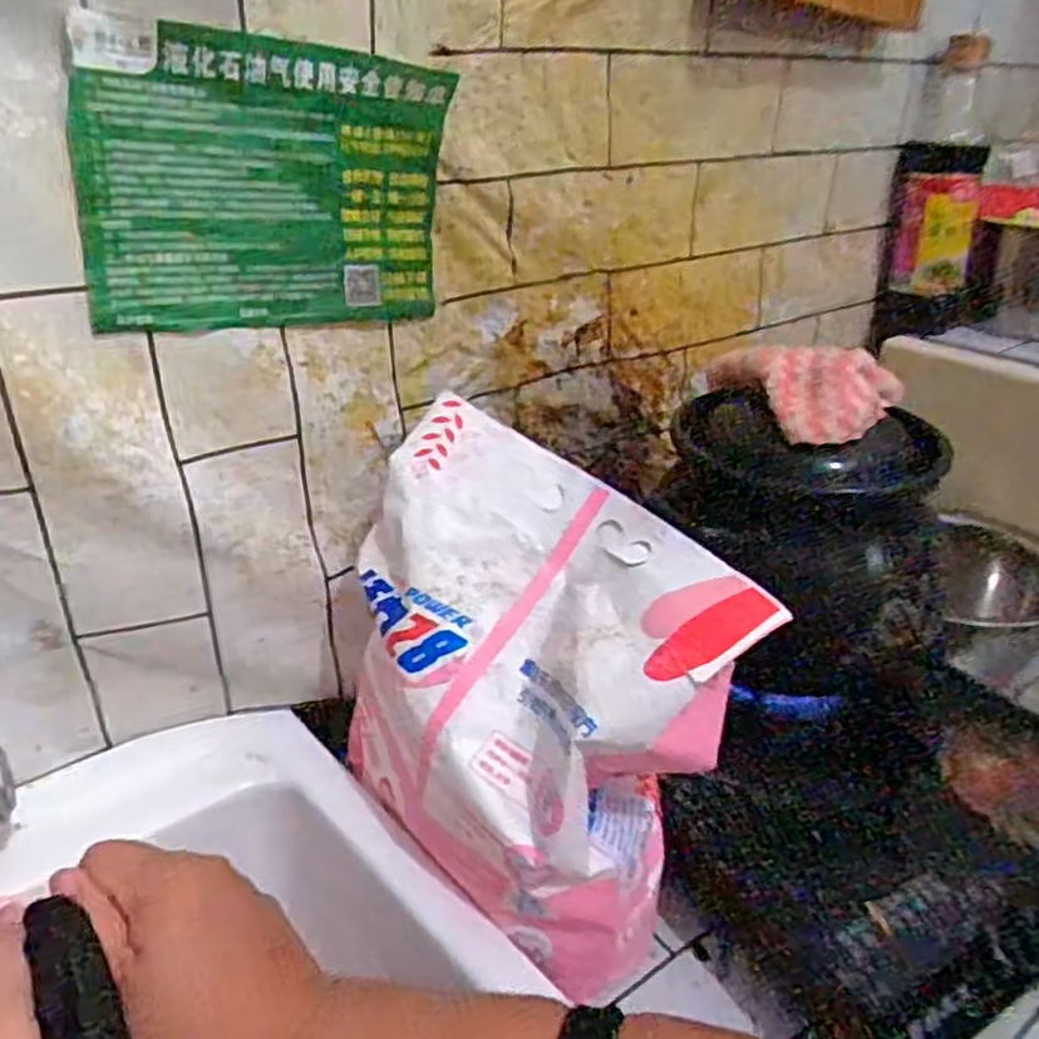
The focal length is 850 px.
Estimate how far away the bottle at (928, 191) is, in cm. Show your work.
Edge pixels: (962, 33), (918, 334)
Physical size ≈ 30.8 cm
Size in the image = √((962 - 918)² + (334 - 33)²) = 304 px
Distance = focal length × physical size / size in the image = 850 × 30.8 / 304 = 86.1 cm
